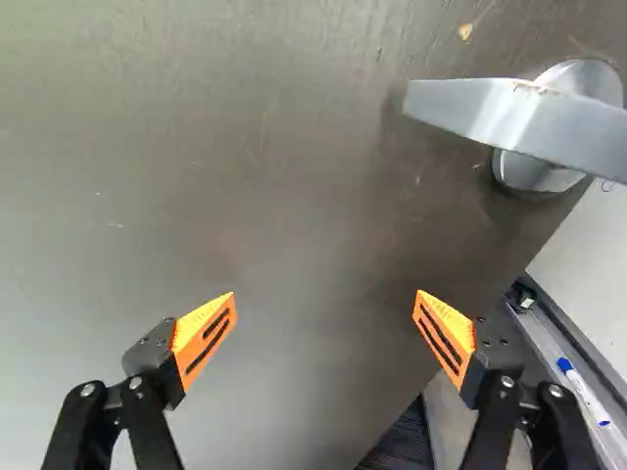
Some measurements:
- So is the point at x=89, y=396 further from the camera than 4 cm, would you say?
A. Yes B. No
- A. Yes
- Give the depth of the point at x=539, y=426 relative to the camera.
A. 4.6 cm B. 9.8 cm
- B. 9.8 cm
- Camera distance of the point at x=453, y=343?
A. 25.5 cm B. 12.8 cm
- B. 12.8 cm
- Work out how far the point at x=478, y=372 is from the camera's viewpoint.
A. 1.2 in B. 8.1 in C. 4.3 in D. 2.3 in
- C. 4.3 in
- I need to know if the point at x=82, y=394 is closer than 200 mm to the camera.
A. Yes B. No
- A. Yes
